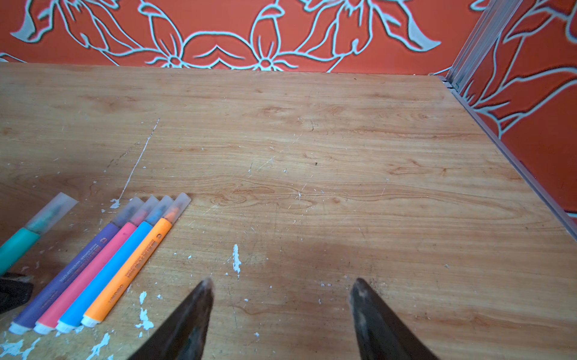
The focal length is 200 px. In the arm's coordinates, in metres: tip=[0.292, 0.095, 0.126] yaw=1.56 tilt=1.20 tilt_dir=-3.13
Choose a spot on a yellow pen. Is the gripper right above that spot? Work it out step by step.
Yellow pen: pixel (111, 294)
Going straight down, the gripper lands at: (284, 326)
Error right in the picture ≈ -0.156 m
Error up in the picture ≈ 0.021 m
Picture right, in the arm's axes = (cos(yaw), sin(yaw)) = (cos(1.56), sin(1.56)) = (0.011, 1.000)
Picture up, in the arm's axes = (-sin(yaw), cos(yaw)) = (-1.000, 0.011)
Move = error right × picture right + error up × picture up = -0.156 × (0.011, 1.000) + 0.021 × (-1.000, 0.011) = (-0.023, -0.156) m
New position = tip + move = (0.292, 0.095) + (-0.023, -0.156) = (0.269, -0.061) m
Length of the move = √((-0.023)² + (-0.156)²) = 0.158 m
Lined up (within 0.02 m)? 0.158 ≥ 0.02, so no
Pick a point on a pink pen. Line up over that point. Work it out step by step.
Pink pen: pixel (47, 323)
Going straight down, the gripper lands at: (284, 326)
Error right in the picture ≈ -0.199 m
Error up in the picture ≈ 0.002 m
Picture right, in the arm's axes = (cos(yaw), sin(yaw)) = (cos(1.56), sin(1.56)) = (0.011, 1.000)
Picture up, in the arm's axes = (-sin(yaw), cos(yaw)) = (-1.000, 0.011)
Move = error right × picture right + error up × picture up = -0.199 × (0.011, 1.000) + 0.002 × (-1.000, 0.011) = (-0.004, -0.199) m
New position = tip + move = (0.292, 0.095) + (-0.004, -0.199) = (0.288, -0.104) m
Length of the move = √((-0.004)² + (-0.199)²) = 0.199 m
Lined up before the move (within 0.02 m)? 0.199 ≥ 0.02, so no
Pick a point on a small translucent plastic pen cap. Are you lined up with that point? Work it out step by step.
Small translucent plastic pen cap: pixel (121, 219)
Going straight down, the gripper lands at: (284, 326)
Error right in the picture ≈ -0.186 m
Error up in the picture ≈ 0.095 m
Picture right, in the arm's axes = (cos(yaw), sin(yaw)) = (cos(1.56), sin(1.56)) = (0.011, 1.000)
Picture up, in the arm's axes = (-sin(yaw), cos(yaw)) = (-1.000, 0.011)
Move = error right × picture right + error up × picture up = -0.186 × (0.011, 1.000) + 0.095 × (-1.000, 0.011) = (-0.097, -0.185) m
New position = tip + move = (0.292, 0.095) + (-0.097, -0.185) = (0.195, -0.090) m
Length of the move = √((-0.097)² + (-0.185)²) = 0.209 m
Lined up (within 0.02 m)? 0.209 ≥ 0.02, so no
